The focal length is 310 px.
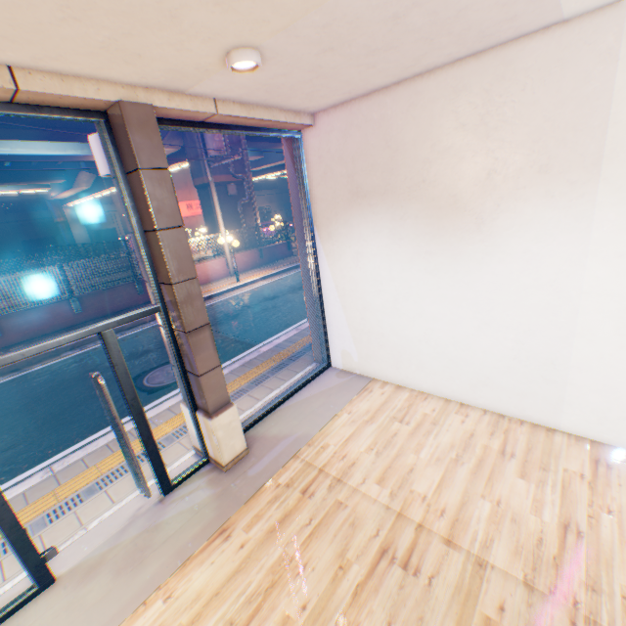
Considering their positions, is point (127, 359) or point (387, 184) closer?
point (387, 184)

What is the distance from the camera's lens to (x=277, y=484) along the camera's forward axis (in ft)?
12.6

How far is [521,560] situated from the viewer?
2752 mm

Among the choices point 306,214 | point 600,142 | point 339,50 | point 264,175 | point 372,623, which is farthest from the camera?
point 264,175

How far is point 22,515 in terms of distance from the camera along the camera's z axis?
12.8 ft

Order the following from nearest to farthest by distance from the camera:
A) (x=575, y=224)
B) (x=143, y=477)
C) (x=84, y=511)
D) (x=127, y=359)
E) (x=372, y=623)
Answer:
(x=372, y=623) → (x=575, y=224) → (x=143, y=477) → (x=84, y=511) → (x=127, y=359)

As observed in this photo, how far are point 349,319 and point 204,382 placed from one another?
2806 millimetres

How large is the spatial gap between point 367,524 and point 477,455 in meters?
1.66

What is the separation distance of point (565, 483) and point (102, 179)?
3444 centimetres

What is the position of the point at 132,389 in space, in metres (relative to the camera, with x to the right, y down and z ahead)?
(-1.99, 0.85, 3.45)

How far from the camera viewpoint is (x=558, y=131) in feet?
10.2

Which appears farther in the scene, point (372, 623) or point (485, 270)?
point (485, 270)

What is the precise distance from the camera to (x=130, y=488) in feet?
13.4

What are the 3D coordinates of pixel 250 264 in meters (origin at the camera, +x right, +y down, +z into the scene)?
(-3.45, -2.69, 17.39)

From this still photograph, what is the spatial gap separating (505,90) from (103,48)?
3.66m

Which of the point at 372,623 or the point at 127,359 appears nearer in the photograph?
the point at 372,623

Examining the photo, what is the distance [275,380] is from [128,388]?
306 cm

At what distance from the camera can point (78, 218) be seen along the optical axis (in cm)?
3709

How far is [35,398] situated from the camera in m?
7.21

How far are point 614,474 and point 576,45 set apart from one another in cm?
430

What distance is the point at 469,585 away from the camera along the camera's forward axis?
2637 mm

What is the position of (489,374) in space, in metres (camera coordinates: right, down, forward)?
(2.47, 0.85, 4.38)

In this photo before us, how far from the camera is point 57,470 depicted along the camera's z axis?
15.0 feet
